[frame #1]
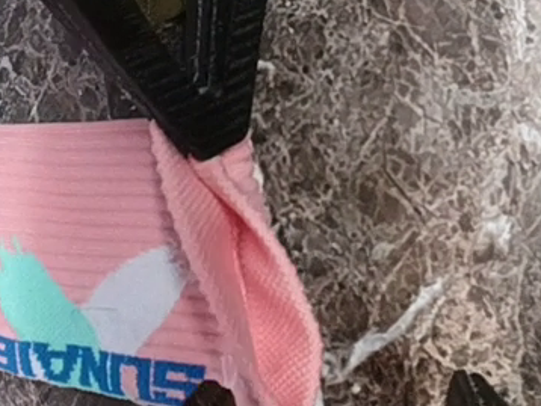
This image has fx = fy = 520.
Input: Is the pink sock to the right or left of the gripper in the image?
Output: left
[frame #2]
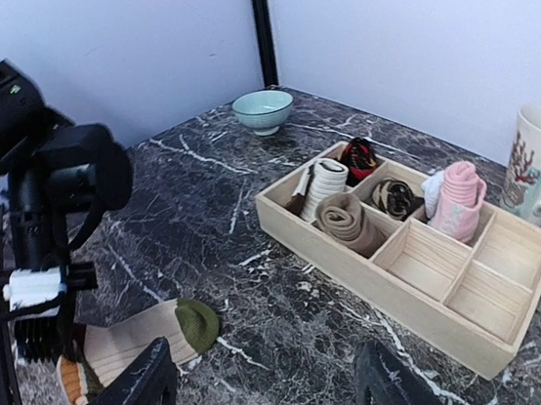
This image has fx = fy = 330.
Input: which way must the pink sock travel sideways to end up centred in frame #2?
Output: left
